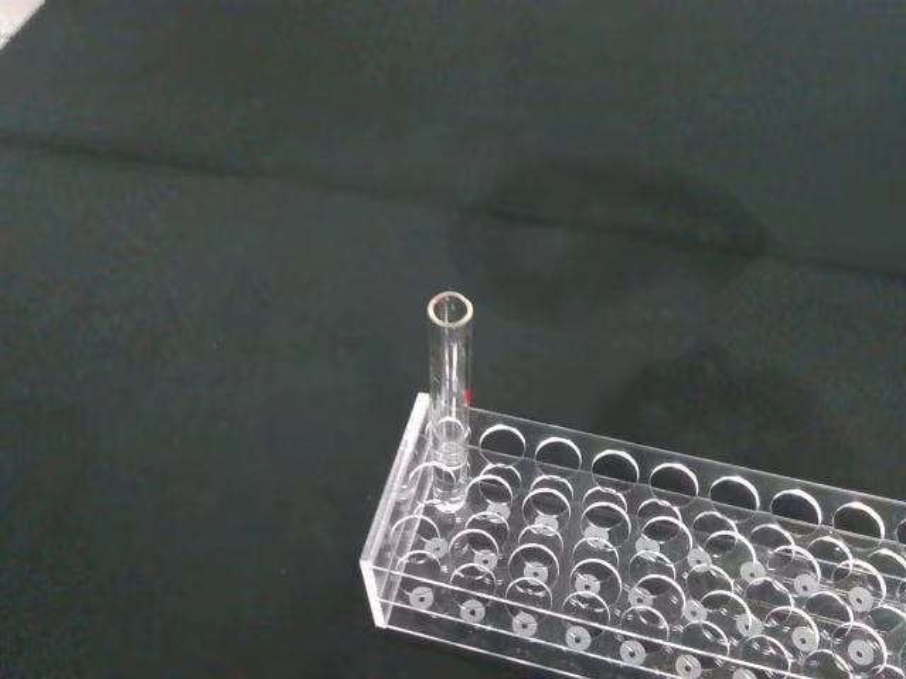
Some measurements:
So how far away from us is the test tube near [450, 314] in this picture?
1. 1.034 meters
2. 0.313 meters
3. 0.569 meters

2

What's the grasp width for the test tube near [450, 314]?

0.015 meters

